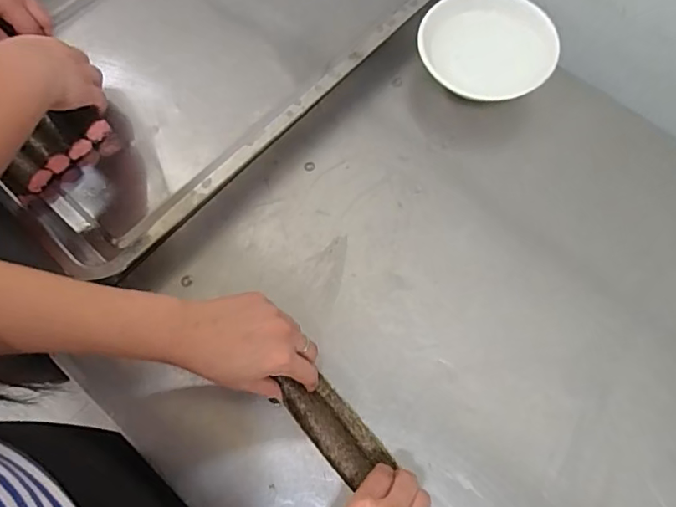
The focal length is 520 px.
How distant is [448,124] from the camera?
0.59 meters

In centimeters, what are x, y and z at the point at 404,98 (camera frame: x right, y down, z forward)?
(7.7, -18.0, 62.1)

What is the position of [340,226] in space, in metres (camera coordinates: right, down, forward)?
(0.003, -0.027, 0.540)

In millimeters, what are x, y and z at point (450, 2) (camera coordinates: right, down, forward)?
(124, -277, 597)

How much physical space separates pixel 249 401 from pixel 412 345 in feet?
0.53

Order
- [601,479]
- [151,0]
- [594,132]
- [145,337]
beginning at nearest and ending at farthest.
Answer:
[145,337]
[601,479]
[594,132]
[151,0]

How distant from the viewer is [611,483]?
437 millimetres

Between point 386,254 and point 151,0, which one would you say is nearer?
point 386,254

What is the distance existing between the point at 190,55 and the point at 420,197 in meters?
0.34

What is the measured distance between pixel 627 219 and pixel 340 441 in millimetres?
363

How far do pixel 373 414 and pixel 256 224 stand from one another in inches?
8.82

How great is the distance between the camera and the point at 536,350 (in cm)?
49.1

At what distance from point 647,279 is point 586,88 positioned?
8.45 inches

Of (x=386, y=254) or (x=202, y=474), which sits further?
(x=386, y=254)

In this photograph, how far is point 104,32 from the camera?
666mm

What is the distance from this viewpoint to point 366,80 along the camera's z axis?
635 mm

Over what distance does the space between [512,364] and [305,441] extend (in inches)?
8.04

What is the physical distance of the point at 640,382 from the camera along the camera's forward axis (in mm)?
476

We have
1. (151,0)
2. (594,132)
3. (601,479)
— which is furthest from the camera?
(151,0)

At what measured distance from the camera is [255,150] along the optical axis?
1.721 feet

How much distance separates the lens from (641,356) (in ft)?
1.60

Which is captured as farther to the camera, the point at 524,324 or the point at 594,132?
the point at 594,132

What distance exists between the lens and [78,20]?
2.178 feet
